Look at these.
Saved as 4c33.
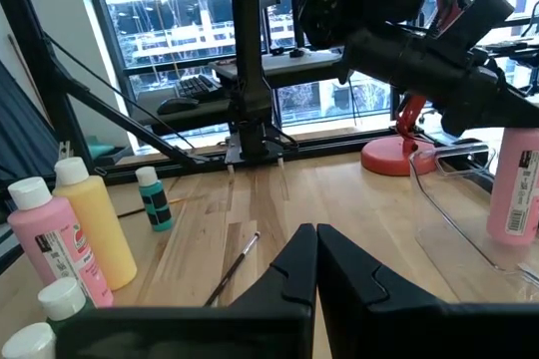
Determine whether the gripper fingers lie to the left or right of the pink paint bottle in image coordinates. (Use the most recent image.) left
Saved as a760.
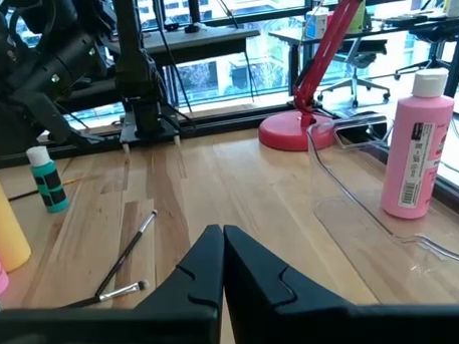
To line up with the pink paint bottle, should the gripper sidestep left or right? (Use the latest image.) right
